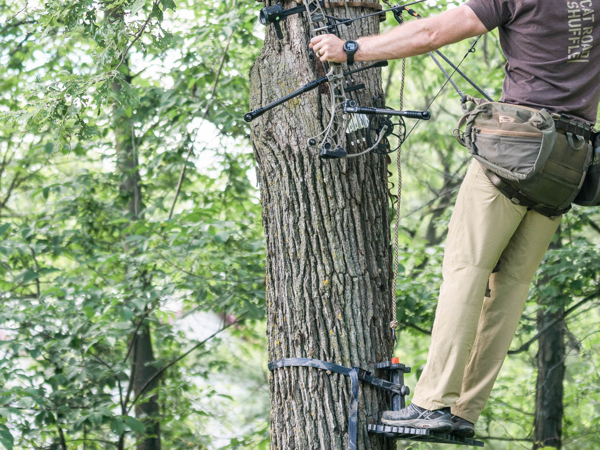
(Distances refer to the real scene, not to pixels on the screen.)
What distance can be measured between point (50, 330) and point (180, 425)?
5.13m

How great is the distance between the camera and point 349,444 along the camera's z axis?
6.22 m

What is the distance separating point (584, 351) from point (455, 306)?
15.1 metres

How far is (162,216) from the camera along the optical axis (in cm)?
1862

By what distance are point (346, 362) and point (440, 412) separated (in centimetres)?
42

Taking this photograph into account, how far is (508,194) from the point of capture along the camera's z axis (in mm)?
6324

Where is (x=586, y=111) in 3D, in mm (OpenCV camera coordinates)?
(1056, -417, 6478)

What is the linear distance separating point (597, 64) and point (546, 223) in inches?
25.5

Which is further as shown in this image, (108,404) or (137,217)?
(137,217)

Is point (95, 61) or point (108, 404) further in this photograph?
point (108, 404)

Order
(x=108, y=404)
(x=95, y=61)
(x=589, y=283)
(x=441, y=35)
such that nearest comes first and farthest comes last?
(x=441, y=35) < (x=95, y=61) < (x=108, y=404) < (x=589, y=283)

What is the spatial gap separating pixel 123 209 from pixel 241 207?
1.19 metres

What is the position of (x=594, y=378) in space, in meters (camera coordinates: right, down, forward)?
(3.30, 1.71, 19.76)

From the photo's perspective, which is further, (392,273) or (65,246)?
(65,246)

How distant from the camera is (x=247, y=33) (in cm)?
1572

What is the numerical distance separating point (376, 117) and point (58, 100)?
165 cm

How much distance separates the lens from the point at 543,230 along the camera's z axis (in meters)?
6.67

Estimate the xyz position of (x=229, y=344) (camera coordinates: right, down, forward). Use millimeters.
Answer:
(-948, 1595, 23485)

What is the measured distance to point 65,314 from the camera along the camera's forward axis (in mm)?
12697

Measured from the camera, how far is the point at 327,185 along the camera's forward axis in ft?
21.9

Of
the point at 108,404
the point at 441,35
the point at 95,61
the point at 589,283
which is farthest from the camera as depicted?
the point at 589,283

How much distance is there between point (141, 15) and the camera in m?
8.31

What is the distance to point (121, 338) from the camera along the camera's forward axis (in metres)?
14.2
